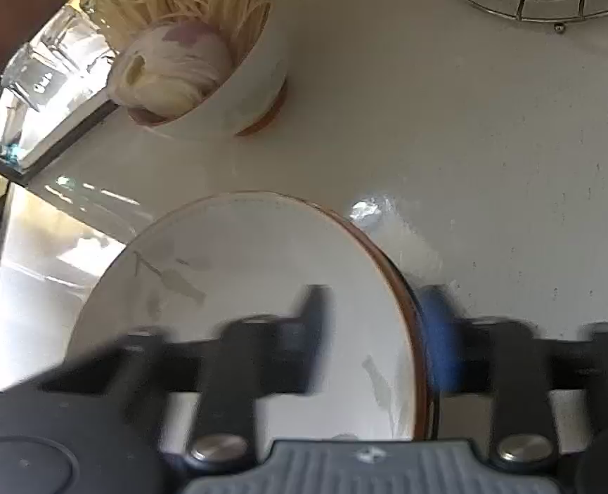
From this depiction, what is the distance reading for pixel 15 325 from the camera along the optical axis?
0.436 meters

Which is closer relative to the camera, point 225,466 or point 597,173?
point 225,466

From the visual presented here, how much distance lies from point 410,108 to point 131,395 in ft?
0.779

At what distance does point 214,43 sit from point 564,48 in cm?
18.5

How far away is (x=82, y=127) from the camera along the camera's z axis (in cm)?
47.4

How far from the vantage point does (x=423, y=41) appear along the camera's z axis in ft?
0.930

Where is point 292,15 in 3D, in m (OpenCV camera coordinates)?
(-0.012, -0.174, 0.366)

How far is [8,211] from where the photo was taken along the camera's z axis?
0.539 metres

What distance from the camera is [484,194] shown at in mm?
230

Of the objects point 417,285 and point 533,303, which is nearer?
point 533,303

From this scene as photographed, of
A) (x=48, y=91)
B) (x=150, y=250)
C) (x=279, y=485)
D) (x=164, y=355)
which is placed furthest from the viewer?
(x=48, y=91)

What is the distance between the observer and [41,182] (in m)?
0.504

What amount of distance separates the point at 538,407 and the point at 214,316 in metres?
0.177

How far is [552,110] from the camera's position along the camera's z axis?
0.223 metres

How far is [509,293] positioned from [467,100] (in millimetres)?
107

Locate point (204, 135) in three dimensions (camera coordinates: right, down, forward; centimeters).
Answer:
(-5.9, -6.3, 29.5)

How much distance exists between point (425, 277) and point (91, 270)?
27.1 cm

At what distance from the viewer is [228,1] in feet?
0.862

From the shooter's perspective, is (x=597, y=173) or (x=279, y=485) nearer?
(x=279, y=485)

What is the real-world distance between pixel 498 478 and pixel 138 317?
0.199 metres

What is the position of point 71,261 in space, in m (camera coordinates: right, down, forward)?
(-0.198, 0.018, 0.411)

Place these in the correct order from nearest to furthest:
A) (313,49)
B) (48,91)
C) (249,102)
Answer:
1. (249,102)
2. (313,49)
3. (48,91)

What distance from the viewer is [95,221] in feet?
1.347
